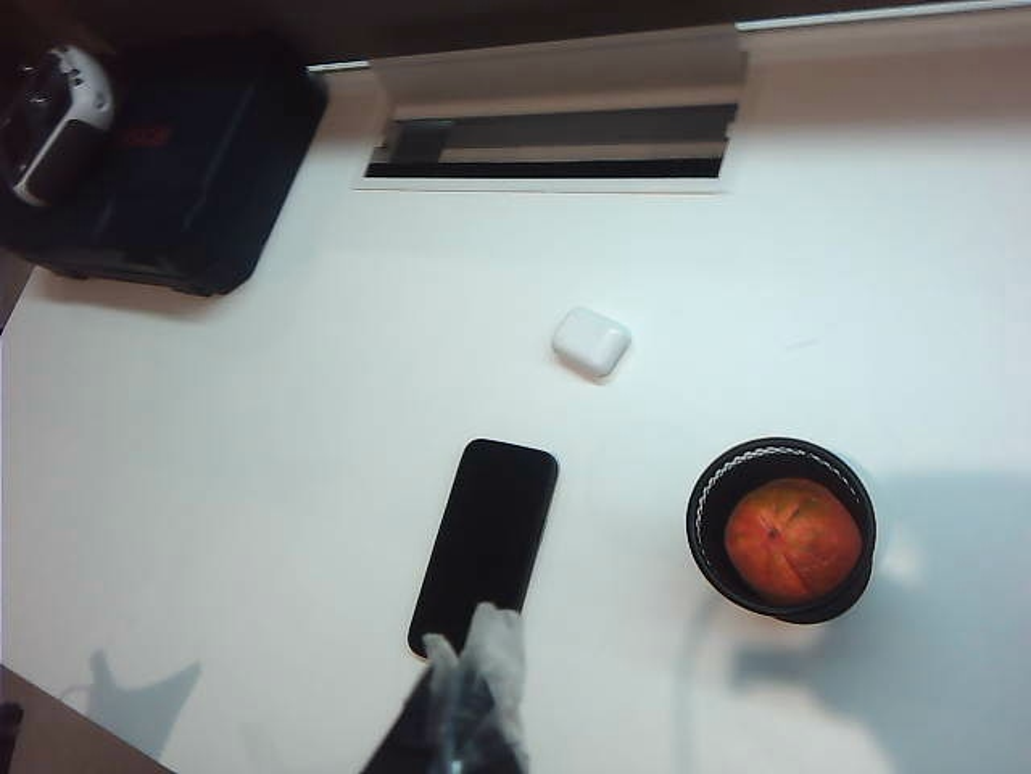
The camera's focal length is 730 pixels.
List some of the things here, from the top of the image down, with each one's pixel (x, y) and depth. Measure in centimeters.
- white game controller: [62, 113]; 76.6 cm
- black case: [198, 163]; 73.5 cm
- black bowl: [745, 466]; 40.4 cm
- black smartphone: [490, 531]; 53.9 cm

